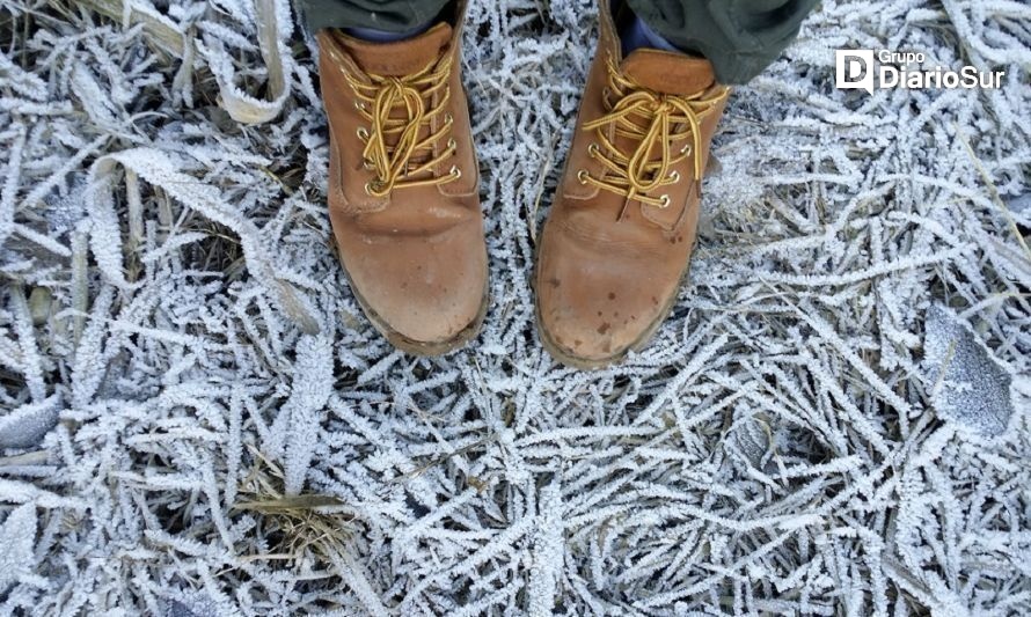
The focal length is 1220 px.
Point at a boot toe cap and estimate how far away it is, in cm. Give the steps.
Location: (423, 289)
Edges: (355, 293), (485, 287)
Span in pixels = √((485 - 355)² + (293 - 287)²) = 130 px
Physical span ≈ 9.7 cm
Depth = focal length × physical span / span in pixels = 1220 × 9.7 / 130 = 91.0 cm
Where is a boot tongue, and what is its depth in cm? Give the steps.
Location: (397, 51)
Edges: (351, 56), (446, 44)
Span in pixels = √((446 - 351)² + (56 - 44)²) = 96 px
Physical span ≈ 6.3 cm
Depth = focal length × physical span / span in pixels = 1220 × 6.3 / 96 = 80.1 cm
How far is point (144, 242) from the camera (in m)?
0.93
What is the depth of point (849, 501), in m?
0.93
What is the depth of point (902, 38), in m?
1.00
